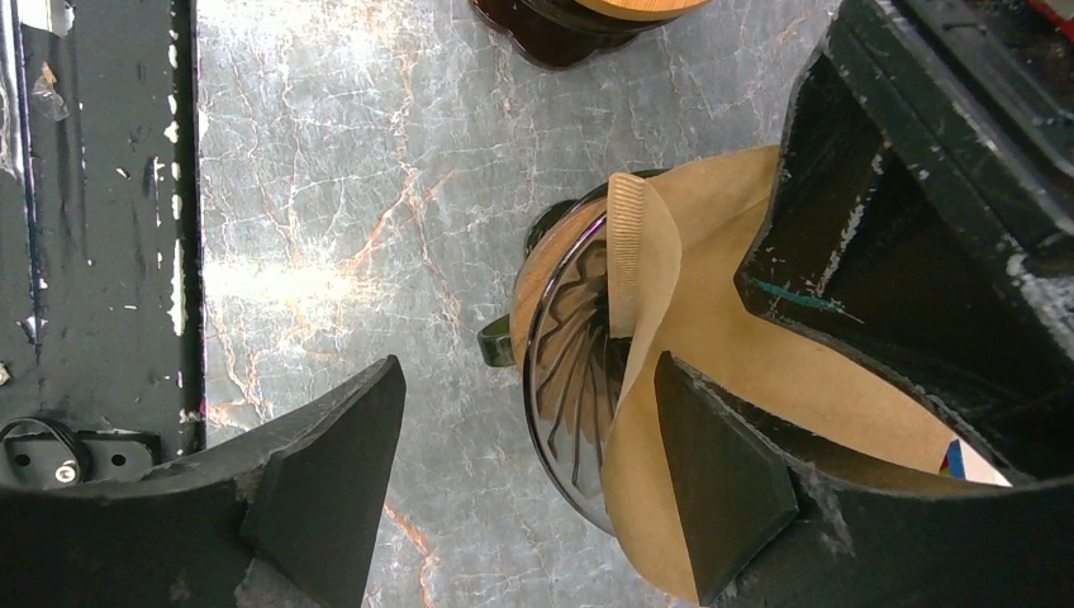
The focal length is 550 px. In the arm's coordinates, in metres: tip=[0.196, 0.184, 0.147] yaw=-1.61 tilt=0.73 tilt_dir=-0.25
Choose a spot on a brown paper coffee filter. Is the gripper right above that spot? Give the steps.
Brown paper coffee filter: at (784, 373)
Spot straight below the gripper: (528, 367)
Gap right in the image ≈ 0.071 m
Gap up in the image ≈ -0.002 m
Image right, in the arm's axes = (cos(yaw), sin(yaw)) = (cos(-1.61), sin(-1.61)) = (-0.039, -0.999)
Image up, in the arm's axes = (-sin(yaw), cos(yaw)) = (0.999, -0.039)
Move = gap right * image right + gap up * image up = 0.071 * (-0.039, -0.999) + (-0.002) * (0.999, -0.039) = (-0.005, -0.071) m
Target = tip + move = (0.196, 0.184) + (-0.005, -0.071) = (0.191, 0.113) m
Distance to move = sqrt((-0.005)^2 + (-0.071)^2) = 0.071 m
Lined up (within 0.02 m)? 0.071 >= 0.02, so no
